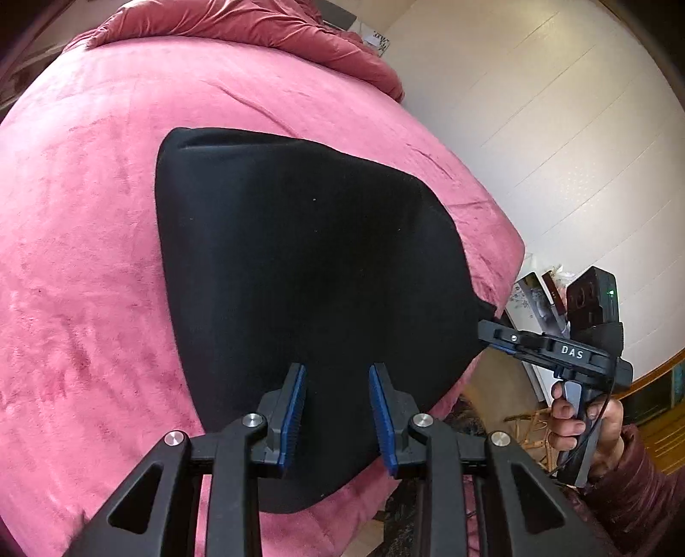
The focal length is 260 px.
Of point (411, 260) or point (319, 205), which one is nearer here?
point (319, 205)

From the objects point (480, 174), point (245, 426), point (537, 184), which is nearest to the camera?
point (245, 426)

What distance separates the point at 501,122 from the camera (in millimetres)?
1198

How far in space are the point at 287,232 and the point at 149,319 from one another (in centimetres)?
11.3

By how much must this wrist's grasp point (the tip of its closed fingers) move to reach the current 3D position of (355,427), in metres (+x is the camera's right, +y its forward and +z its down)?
(0.012, 0.013, 0.042)

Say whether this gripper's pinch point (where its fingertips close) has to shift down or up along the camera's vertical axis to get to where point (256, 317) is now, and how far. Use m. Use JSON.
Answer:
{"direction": "up", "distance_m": 0.025}

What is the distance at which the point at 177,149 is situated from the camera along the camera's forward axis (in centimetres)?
14.7

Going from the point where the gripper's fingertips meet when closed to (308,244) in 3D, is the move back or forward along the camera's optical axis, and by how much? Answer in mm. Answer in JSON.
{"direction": "forward", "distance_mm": 27}

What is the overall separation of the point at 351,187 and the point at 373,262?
2.29 inches

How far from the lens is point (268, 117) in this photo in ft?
1.06

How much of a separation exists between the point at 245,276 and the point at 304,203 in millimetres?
61

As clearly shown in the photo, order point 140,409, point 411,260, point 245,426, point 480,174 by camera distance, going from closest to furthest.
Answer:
point 245,426 < point 140,409 < point 411,260 < point 480,174

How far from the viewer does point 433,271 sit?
0.21m

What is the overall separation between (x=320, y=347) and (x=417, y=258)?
0.11 meters

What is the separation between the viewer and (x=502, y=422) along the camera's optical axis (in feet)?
3.88

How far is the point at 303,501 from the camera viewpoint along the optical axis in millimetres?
114

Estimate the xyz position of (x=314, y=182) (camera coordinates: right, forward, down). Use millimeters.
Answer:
(-15, 166, -79)

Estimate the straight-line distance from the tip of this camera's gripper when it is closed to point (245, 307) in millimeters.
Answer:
57

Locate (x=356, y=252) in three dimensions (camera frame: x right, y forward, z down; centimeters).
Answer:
(1.4, 17.9, -3.2)

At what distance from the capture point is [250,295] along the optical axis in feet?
0.45

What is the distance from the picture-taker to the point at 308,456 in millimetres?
126

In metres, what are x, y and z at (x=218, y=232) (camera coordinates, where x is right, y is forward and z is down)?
(-0.068, 0.137, -0.038)

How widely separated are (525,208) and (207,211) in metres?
1.87

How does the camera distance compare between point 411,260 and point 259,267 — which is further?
point 411,260

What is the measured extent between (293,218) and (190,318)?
0.09 m

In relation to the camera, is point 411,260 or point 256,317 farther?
point 411,260

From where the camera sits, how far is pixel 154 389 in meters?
0.13
